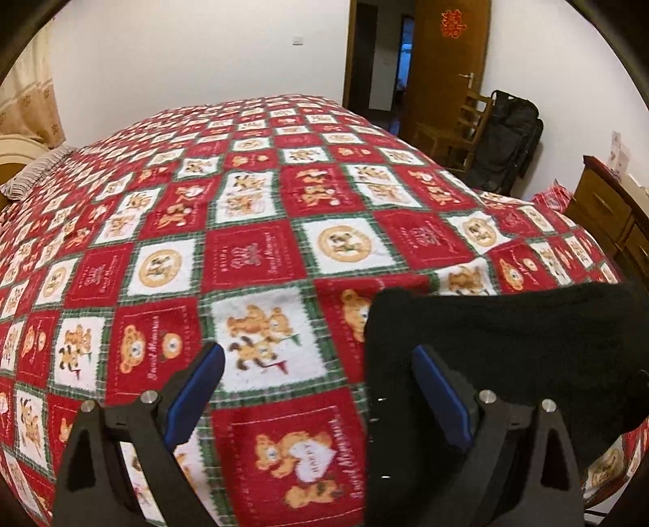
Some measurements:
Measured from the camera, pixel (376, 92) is 3.079 m away.
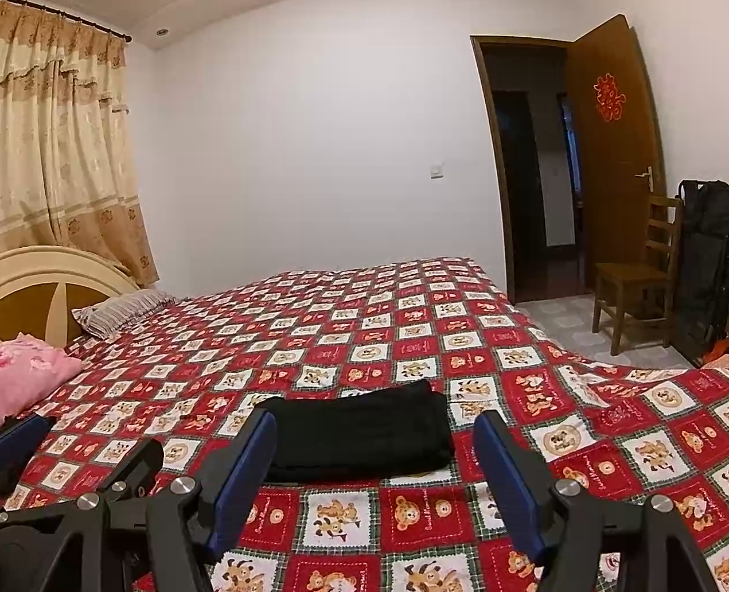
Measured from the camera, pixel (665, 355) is 1.441 m away.
